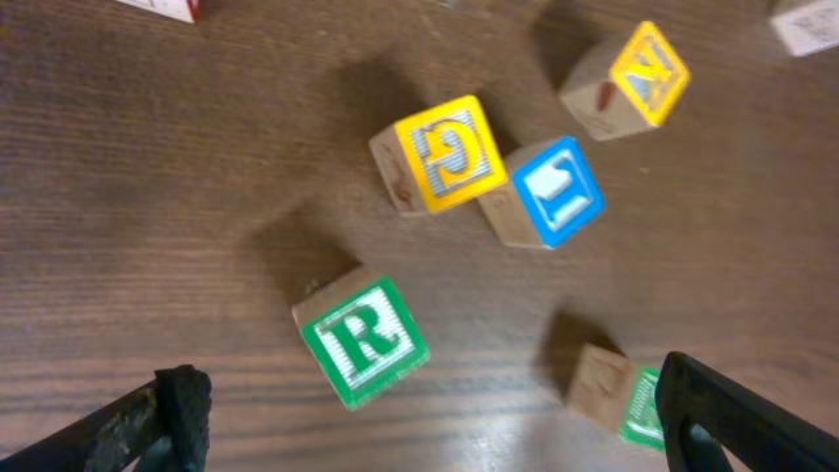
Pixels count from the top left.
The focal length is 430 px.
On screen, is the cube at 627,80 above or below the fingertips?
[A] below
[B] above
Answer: [B] above
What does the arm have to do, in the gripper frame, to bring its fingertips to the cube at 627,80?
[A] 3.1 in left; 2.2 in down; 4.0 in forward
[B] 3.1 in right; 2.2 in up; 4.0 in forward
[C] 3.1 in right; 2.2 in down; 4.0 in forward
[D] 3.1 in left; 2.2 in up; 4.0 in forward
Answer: [B] 3.1 in right; 2.2 in up; 4.0 in forward
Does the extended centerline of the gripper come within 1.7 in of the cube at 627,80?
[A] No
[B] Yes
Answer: [A] No
